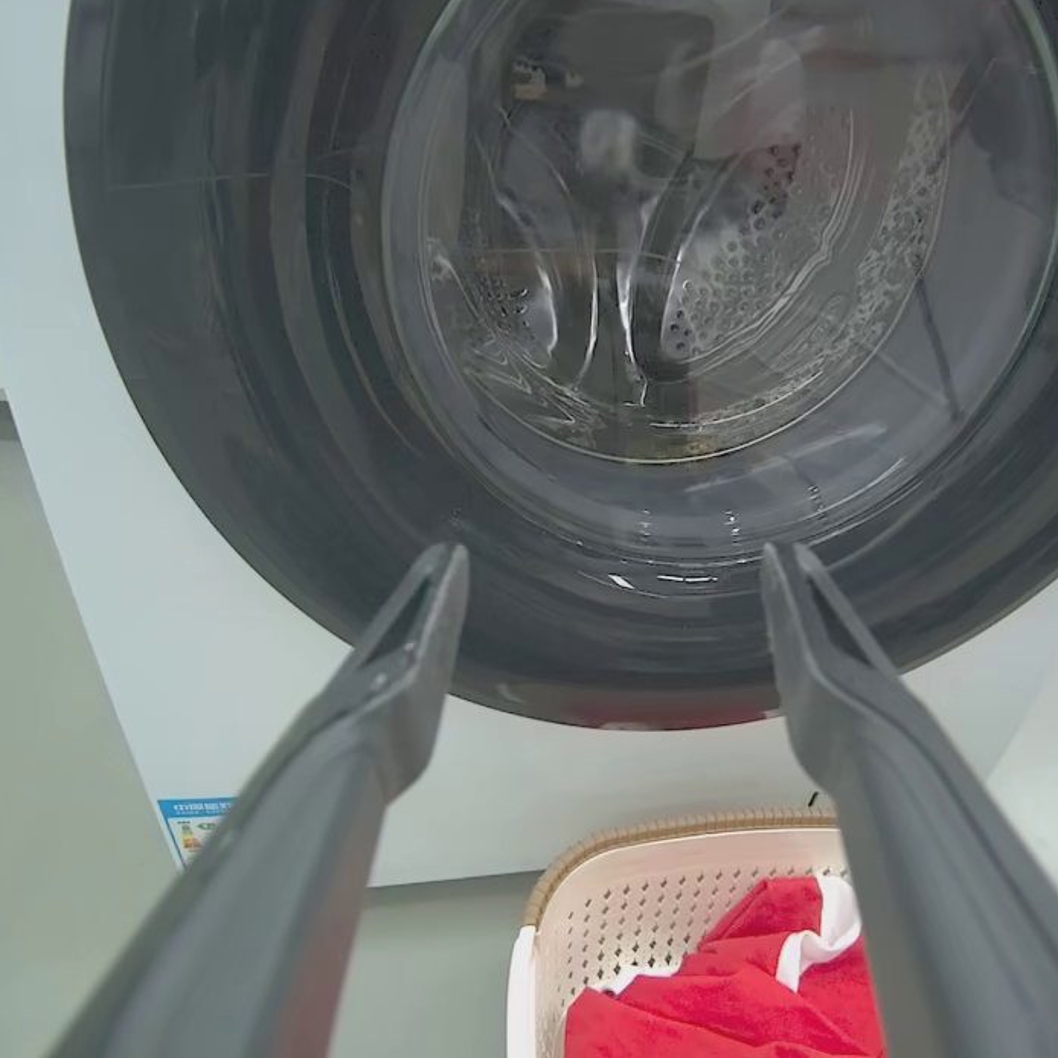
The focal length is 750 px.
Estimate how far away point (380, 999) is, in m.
0.512
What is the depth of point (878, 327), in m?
0.418
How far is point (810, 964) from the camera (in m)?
0.472
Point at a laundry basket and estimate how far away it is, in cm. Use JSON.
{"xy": [631, 895], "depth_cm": 50.0}
